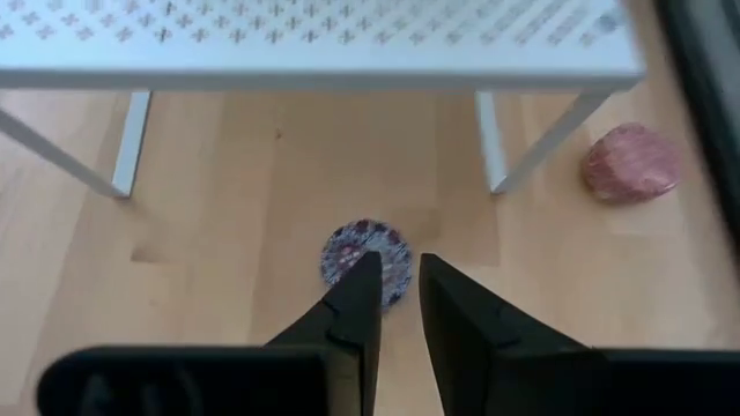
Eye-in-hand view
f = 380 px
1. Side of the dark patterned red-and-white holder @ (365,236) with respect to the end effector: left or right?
Left
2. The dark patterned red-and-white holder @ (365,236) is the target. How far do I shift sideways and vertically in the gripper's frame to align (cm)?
Left: 1.2 cm, then down: 5.1 cm
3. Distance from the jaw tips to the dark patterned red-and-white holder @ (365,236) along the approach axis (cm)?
~13.4 cm
